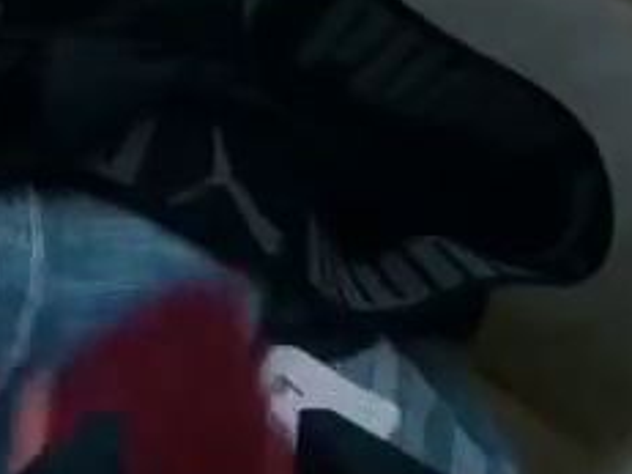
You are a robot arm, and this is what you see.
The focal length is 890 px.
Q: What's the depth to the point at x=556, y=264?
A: About 26.7 centimetres.
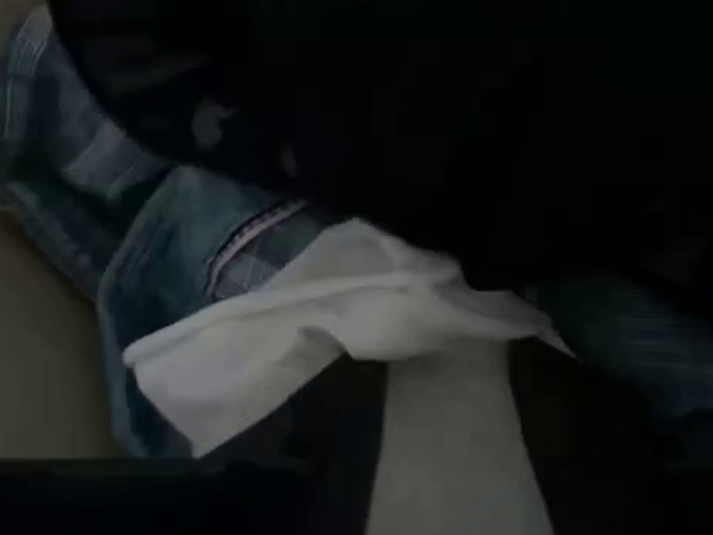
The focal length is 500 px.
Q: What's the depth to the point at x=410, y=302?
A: About 9.3 centimetres.
